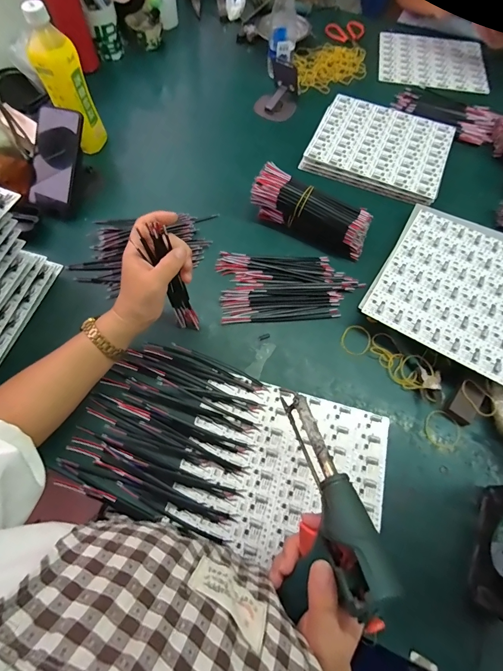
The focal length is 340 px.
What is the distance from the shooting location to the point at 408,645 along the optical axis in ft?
1.23

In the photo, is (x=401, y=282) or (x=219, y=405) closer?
(x=219, y=405)

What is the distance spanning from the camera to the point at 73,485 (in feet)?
1.33

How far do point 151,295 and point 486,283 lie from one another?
0.48 metres

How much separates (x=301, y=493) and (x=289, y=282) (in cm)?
28.7

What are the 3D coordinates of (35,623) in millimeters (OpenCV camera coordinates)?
(-116, 152, 192)

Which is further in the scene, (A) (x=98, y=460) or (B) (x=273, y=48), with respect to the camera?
(B) (x=273, y=48)

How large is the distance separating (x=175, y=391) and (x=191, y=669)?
0.929 ft

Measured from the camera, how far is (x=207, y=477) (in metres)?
0.42

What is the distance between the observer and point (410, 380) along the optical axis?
47.8 cm

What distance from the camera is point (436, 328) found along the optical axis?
46.9 centimetres

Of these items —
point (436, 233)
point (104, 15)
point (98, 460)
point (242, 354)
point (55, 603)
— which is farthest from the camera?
point (104, 15)

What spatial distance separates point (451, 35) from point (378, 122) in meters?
0.45

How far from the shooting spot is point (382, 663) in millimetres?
792

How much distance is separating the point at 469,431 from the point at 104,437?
46.8cm

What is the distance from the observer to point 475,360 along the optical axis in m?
0.45

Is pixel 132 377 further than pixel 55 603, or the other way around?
pixel 132 377

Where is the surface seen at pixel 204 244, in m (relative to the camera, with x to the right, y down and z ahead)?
(-0.080, -0.154, 0.551)

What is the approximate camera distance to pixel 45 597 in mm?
204

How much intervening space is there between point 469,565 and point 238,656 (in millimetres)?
307

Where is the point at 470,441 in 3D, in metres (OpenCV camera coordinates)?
(0.278, 0.131, 0.458)

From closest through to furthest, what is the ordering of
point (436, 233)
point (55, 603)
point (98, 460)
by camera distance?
point (55, 603) → point (98, 460) → point (436, 233)

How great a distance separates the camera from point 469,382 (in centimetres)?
46.6
